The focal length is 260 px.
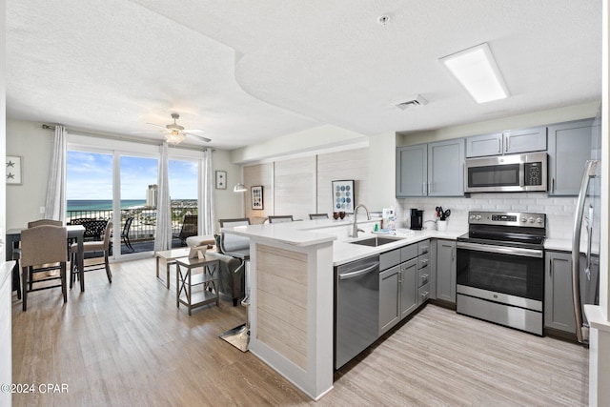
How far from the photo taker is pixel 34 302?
3373 millimetres

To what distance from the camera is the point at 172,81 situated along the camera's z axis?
10.0 feet

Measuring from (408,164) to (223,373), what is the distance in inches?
138

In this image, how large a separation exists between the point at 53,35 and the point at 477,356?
4.48 metres

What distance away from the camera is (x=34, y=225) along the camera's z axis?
13.2ft

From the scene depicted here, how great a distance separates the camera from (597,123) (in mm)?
2096

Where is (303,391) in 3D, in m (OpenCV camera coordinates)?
(-0.01, 1.31, 1.84)

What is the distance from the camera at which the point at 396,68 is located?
2148 millimetres

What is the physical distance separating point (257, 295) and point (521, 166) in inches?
128

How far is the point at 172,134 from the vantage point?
13.2 feet

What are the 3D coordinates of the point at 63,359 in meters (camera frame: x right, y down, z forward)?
(-1.99, 1.29, 2.17)

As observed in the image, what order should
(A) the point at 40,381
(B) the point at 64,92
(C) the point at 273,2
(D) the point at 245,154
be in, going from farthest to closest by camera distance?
(D) the point at 245,154, (B) the point at 64,92, (A) the point at 40,381, (C) the point at 273,2

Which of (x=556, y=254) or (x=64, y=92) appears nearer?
(x=556, y=254)

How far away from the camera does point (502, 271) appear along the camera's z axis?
2820 millimetres

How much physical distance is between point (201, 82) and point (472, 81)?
284 centimetres

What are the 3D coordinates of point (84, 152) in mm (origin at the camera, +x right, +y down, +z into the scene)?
(-4538, -1058, 5418)

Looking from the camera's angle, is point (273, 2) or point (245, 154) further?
point (245, 154)

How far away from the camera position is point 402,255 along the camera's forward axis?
2750 millimetres

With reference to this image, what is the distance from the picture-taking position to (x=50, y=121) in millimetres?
4746

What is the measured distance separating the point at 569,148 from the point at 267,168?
223 inches

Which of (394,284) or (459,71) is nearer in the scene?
(459,71)

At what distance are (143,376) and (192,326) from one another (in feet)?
2.60

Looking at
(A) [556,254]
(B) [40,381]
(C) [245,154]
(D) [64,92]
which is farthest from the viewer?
(C) [245,154]
